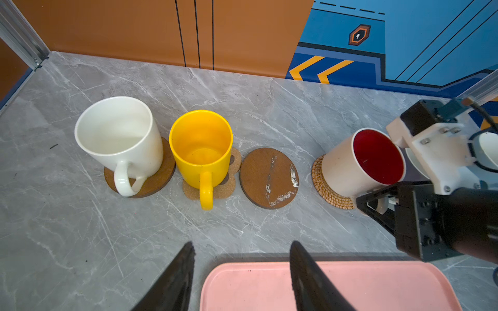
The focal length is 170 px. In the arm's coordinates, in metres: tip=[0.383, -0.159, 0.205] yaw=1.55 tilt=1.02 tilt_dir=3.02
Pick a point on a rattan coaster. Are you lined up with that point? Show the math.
Rattan coaster: at (323, 185)
Where the gripper would land, going straight down: (220, 261)
Gap right in the image ≈ 0.186 m
Gap up in the image ≈ 0.114 m
Image right, in the arm's axes = (cos(yaw), sin(yaw)) = (cos(1.55), sin(1.55)) = (0.021, 1.000)
Image up, in the arm's axes = (-sin(yaw), cos(yaw)) = (-1.000, 0.021)
Move = gap right × image right + gap up × image up = 0.186 × (0.021, 1.000) + 0.114 × (-1.000, 0.021) = (-0.110, 0.188) m
Goal = tip + move = (0.383, -0.159) + (-0.110, 0.188) = (0.273, 0.029) m
Length of the move = √((-0.110)² + 0.188²) = 0.218 m
Lined up (within 0.02 m)? 0.218 ≥ 0.02, so no
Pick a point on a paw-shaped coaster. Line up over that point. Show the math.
Paw-shaped coaster: at (191, 192)
Where the gripper would land, going straight down: (220, 261)
Gap right in the image ≈ -0.053 m
Gap up in the image ≈ 0.092 m
Image right, in the arm's axes = (cos(yaw), sin(yaw)) = (cos(1.55), sin(1.55)) = (0.021, 1.000)
Image up, in the arm's axes = (-sin(yaw), cos(yaw)) = (-1.000, 0.021)
Move = gap right × image right + gap up × image up = -0.053 × (0.021, 1.000) + 0.092 × (-1.000, 0.021) = (-0.093, -0.051) m
Goal = tip + move = (0.383, -0.159) + (-0.093, -0.051) = (0.290, -0.210) m
Length of the move = √((-0.093)² + (-0.051)²) = 0.106 m
Lined up already (within 0.02 m)? 0.106 ≥ 0.02, so no
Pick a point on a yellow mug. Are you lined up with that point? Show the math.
Yellow mug: at (200, 150)
Where the gripper would land, going straight down: (220, 261)
Gap right in the image ≈ -0.045 m
Gap up in the image ≈ 0.160 m
Image right, in the arm's axes = (cos(yaw), sin(yaw)) = (cos(1.55), sin(1.55)) = (0.021, 1.000)
Image up, in the arm's axes = (-sin(yaw), cos(yaw)) = (-1.000, 0.021)
Move = gap right × image right + gap up × image up = -0.045 × (0.021, 1.000) + 0.160 × (-1.000, 0.021) = (-0.161, -0.042) m
Goal = tip + move = (0.383, -0.159) + (-0.161, -0.042) = (0.222, -0.201) m
Length of the move = √((-0.161)² + (-0.042)²) = 0.166 m
Lined up (within 0.02 m)? 0.166 ≥ 0.02, so no
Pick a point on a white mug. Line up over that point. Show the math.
White mug: at (118, 135)
Where the gripper would land, going straight down: (220, 261)
Gap right in the image ≈ -0.161 m
Gap up in the image ≈ 0.151 m
Image right, in the arm's axes = (cos(yaw), sin(yaw)) = (cos(1.55), sin(1.55)) = (0.021, 1.000)
Image up, in the arm's axes = (-sin(yaw), cos(yaw)) = (-1.000, 0.021)
Move = gap right × image right + gap up × image up = -0.161 × (0.021, 1.000) + 0.151 × (-1.000, 0.021) = (-0.154, -0.158) m
Goal = tip + move = (0.383, -0.159) + (-0.154, -0.158) = (0.229, -0.317) m
Length of the move = √((-0.154)² + (-0.158)²) = 0.221 m
Lined up already (within 0.02 m)? 0.221 ≥ 0.02, so no
